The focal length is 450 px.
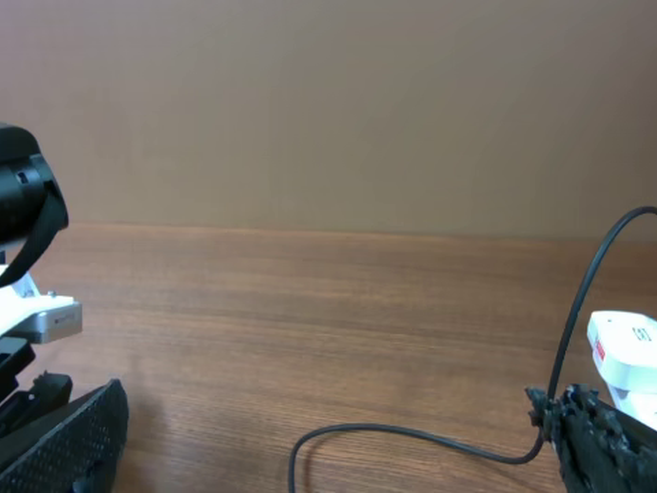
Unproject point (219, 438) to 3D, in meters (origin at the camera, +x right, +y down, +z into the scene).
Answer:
(-0.078, 0.139, 0.322)

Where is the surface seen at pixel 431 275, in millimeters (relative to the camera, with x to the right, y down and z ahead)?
(123, 35, 522)

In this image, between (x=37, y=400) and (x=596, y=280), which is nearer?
(x=37, y=400)

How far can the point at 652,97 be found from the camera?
1.643 ft

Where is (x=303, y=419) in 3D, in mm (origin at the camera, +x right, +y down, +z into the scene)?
(-18, 129, 332)

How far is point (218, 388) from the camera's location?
370 mm

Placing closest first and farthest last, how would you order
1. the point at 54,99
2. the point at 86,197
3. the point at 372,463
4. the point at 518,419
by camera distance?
the point at 372,463 < the point at 518,419 < the point at 54,99 < the point at 86,197

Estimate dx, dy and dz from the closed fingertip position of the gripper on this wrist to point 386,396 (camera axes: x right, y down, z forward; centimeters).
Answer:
(4.3, 8.3, 25.3)

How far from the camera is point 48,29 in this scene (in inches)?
24.80

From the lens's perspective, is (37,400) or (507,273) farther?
(507,273)

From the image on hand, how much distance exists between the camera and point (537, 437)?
0.987ft

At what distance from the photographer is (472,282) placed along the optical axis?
50.4 centimetres

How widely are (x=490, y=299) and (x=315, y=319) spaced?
0.19 m

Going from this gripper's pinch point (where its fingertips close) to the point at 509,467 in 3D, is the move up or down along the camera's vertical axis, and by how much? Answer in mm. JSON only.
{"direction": "down", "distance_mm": 108}

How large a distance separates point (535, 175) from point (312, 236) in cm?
31.3

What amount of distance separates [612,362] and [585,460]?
0.885 ft

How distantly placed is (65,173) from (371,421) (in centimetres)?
66.5

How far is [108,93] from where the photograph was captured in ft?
2.15

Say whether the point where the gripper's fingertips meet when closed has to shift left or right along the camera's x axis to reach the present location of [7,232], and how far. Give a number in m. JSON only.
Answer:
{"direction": "left", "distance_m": 0.172}

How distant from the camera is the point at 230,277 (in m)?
0.55

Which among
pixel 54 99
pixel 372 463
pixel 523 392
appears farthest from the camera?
pixel 54 99

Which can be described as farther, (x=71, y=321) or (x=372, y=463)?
(x=71, y=321)

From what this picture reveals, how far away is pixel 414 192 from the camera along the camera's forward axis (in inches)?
24.17

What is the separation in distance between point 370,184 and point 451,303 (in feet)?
0.74

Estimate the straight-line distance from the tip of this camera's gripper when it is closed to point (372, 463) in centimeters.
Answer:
22.8

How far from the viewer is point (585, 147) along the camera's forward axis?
0.54 meters

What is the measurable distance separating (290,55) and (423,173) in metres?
0.23
